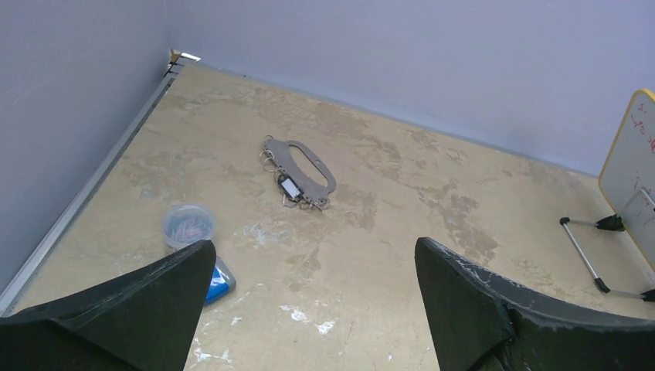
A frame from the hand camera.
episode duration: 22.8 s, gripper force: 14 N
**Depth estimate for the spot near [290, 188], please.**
50.9 cm

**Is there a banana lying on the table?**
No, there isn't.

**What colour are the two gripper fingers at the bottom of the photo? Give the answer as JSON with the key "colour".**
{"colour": "black"}

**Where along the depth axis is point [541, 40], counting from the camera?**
60.1 cm

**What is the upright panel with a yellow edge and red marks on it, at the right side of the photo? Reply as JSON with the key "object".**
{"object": "whiteboard"}

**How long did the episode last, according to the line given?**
22.8 s

